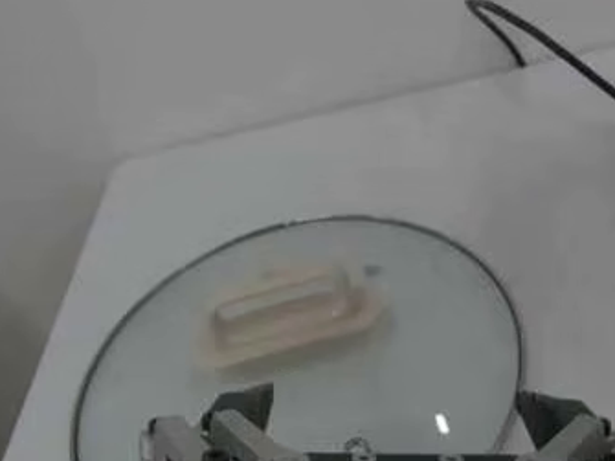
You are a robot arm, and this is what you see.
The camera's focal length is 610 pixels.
The depth of pixel (125, 168) is 66.0 cm.
The camera sees pixel (559, 292) at a depth of 37.7 cm.
A straight line from pixel (125, 168) to pixel (360, 4) would be 29.6 cm long.
Pixel (355, 223) is more remote from the camera than pixel (303, 353) by 9.5 cm.
The z-distance from the camera to pixel (340, 206) is 51.1 cm.
The camera sees pixel (360, 4) at a depth of 60.8 cm.
The camera sees pixel (101, 281) at a depth of 50.3 cm.
